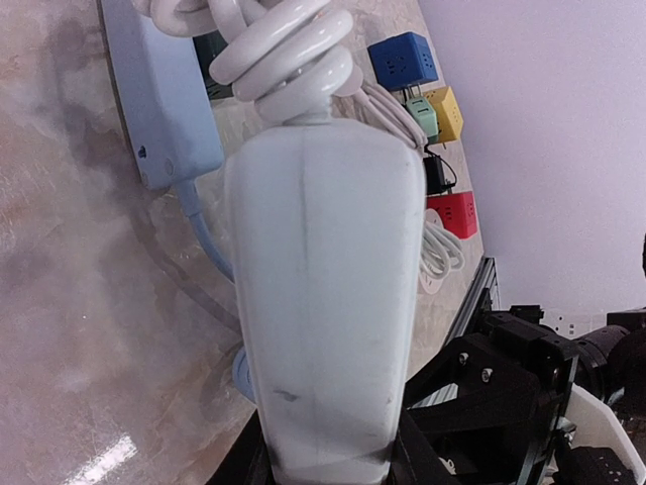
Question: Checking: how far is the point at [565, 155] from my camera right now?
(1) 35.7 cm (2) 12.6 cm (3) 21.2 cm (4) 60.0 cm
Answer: (4) 60.0 cm

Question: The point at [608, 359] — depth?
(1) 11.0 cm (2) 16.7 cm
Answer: (2) 16.7 cm

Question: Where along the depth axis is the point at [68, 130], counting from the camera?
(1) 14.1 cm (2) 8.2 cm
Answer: (1) 14.1 cm

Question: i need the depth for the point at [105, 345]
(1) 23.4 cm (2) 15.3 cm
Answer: (2) 15.3 cm

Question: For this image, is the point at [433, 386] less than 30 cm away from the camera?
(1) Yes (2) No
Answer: (1) Yes

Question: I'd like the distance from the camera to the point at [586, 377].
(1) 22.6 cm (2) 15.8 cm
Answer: (2) 15.8 cm

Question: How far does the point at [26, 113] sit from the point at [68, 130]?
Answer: 2.5 cm

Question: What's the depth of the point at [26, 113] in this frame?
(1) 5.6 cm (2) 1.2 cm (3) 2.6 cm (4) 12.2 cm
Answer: (4) 12.2 cm

